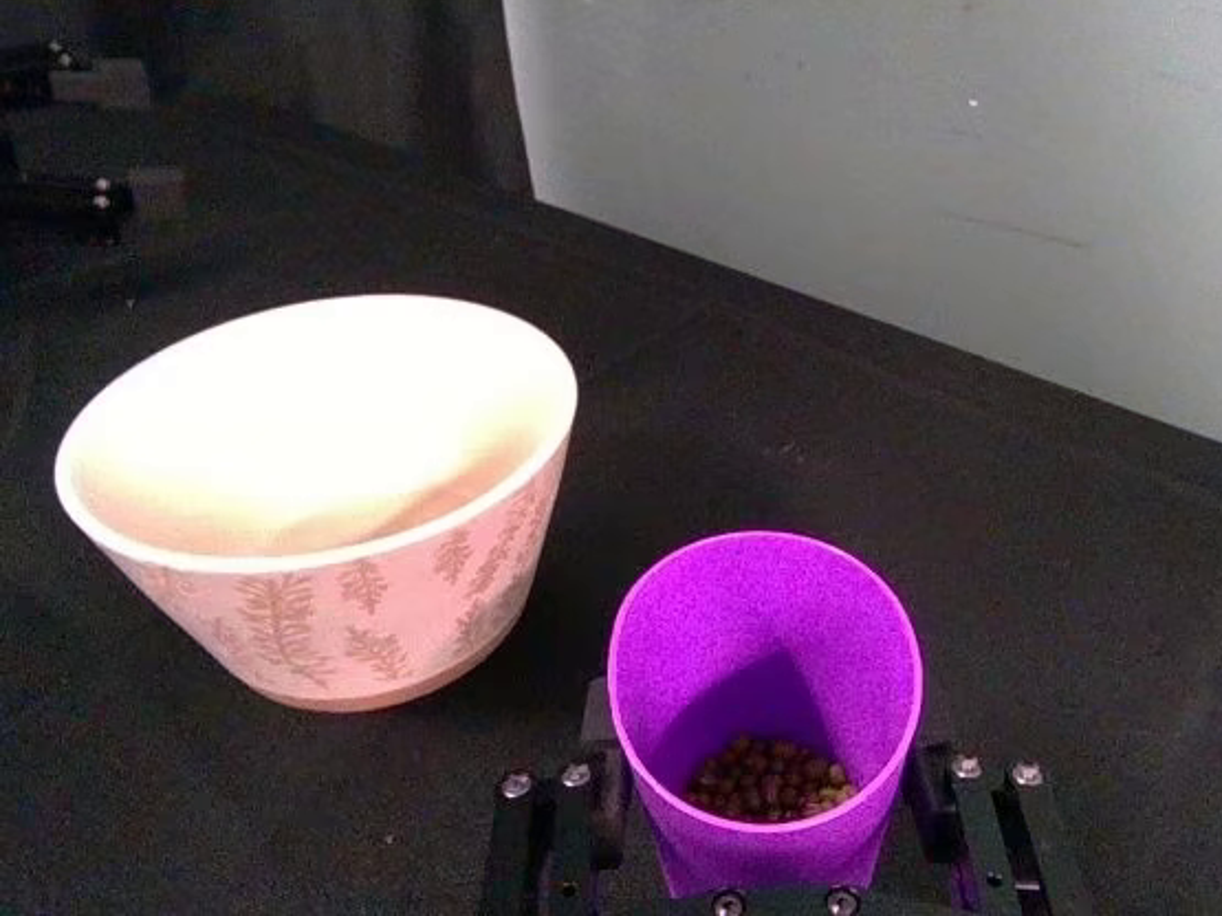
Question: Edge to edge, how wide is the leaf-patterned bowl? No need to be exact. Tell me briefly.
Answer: The width of the leaf-patterned bowl is 13 centimeters.

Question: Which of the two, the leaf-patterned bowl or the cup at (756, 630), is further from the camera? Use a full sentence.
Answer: Between the leaf-patterned bowl and the cup at (756, 630), the greater distance from the camera belongs to the leaf-patterned bowl.

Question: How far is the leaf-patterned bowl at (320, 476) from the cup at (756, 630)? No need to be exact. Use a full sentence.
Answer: Measured point to point, the leaf-patterned bowl at (320, 476) and the cup at (756, 630) are 20 centimeters apart.

